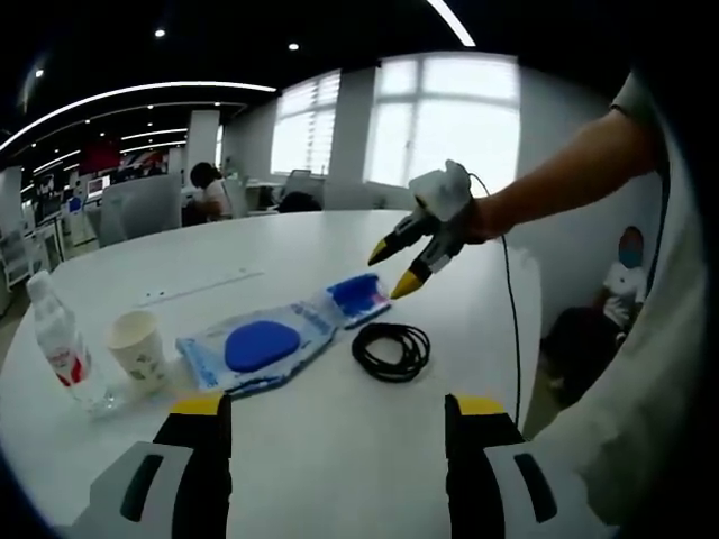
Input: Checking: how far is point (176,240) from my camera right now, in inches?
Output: 25.7 in
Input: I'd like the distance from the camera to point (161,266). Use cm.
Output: 48.0 cm
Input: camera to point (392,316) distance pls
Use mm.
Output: 420 mm
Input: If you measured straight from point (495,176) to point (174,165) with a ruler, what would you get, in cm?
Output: 643.0 cm
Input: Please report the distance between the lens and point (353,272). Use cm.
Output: 56.0 cm
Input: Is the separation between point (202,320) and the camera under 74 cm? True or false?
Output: true
